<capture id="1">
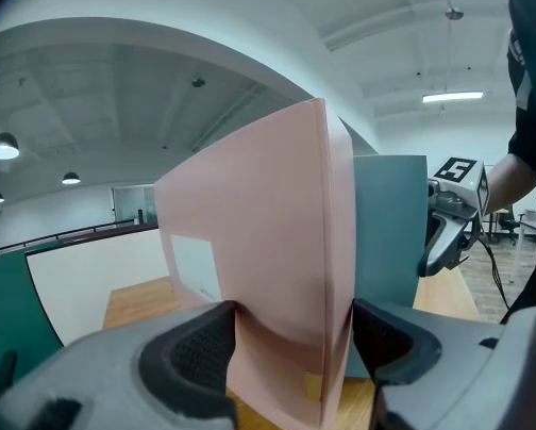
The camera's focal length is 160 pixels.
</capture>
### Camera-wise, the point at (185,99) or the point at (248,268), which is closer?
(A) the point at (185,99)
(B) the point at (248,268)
B

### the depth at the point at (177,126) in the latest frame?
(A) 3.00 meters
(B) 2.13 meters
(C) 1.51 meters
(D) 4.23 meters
D

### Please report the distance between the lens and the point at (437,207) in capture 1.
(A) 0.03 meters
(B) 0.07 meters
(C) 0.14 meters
C

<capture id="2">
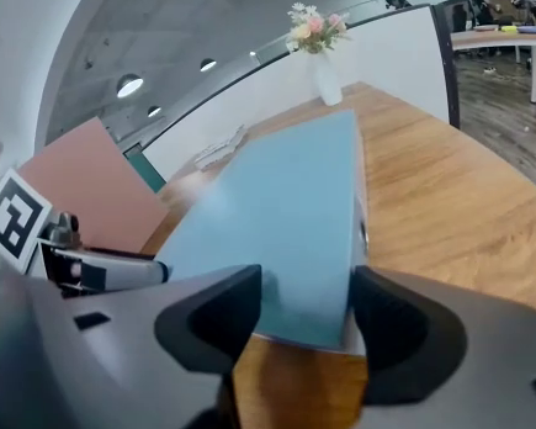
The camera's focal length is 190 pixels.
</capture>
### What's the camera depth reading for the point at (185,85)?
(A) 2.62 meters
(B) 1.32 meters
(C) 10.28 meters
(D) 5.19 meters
D

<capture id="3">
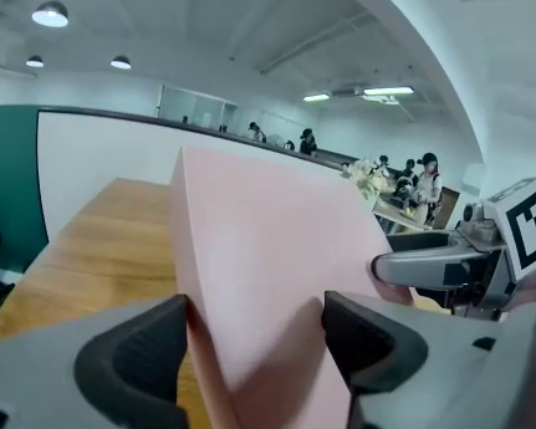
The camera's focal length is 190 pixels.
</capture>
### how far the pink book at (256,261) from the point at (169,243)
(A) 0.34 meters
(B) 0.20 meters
A

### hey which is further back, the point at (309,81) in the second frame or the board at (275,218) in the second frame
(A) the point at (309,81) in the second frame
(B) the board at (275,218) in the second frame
A

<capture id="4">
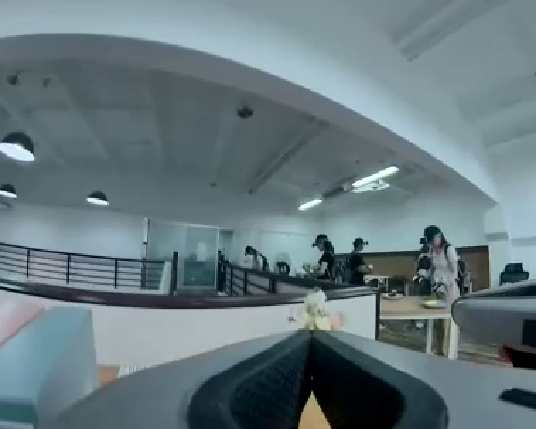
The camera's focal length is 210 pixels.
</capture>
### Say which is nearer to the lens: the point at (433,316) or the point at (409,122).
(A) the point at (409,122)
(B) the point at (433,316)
B

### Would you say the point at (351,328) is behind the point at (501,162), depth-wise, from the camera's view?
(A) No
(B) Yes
A

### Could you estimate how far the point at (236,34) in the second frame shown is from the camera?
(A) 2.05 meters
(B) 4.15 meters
B

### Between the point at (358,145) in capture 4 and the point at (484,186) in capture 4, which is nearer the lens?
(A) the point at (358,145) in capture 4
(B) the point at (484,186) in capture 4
B

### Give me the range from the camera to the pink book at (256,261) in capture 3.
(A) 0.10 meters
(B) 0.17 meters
A

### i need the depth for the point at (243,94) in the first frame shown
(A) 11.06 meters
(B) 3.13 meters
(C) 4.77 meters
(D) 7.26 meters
B

